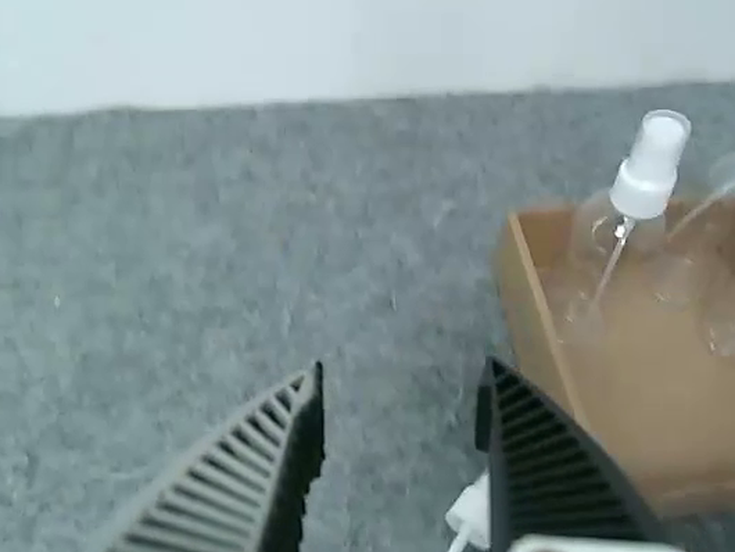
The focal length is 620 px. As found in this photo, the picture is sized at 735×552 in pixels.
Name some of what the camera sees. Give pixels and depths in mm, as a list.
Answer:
- box (646,402): 316 mm

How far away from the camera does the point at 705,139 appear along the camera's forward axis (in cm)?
40.1

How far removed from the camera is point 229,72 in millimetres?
437

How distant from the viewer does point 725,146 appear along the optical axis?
0.397m

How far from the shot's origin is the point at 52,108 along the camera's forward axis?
0.451m

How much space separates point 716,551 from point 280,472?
9.83 inches

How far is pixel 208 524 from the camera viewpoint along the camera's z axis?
0.085m

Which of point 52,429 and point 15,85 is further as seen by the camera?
point 15,85

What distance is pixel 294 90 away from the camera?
1.459 feet

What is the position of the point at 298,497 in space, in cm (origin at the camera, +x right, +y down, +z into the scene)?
(-1.2, 3.8, 10.7)

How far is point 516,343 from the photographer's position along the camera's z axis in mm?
314

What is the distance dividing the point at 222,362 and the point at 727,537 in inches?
9.76

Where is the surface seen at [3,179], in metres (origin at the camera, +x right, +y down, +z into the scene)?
(-0.226, -0.060, 0.401)

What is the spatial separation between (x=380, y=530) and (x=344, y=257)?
5.87 inches

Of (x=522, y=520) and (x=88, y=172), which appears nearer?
(x=522, y=520)

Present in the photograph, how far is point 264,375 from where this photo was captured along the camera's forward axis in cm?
31.8

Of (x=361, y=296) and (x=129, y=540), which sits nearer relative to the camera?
(x=129, y=540)

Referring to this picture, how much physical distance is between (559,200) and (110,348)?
26.4cm
